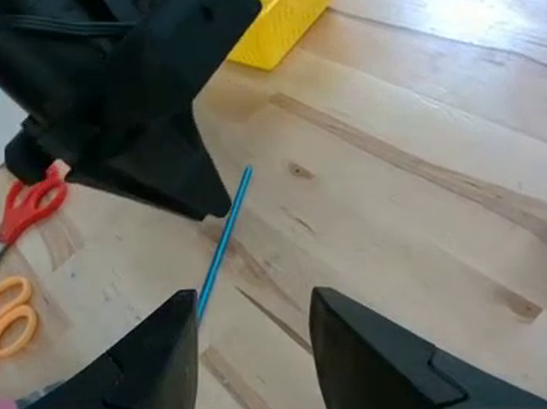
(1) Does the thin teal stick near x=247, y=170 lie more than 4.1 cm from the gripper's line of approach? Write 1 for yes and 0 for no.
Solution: 0
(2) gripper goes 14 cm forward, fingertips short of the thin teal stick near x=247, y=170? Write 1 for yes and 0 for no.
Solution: 1
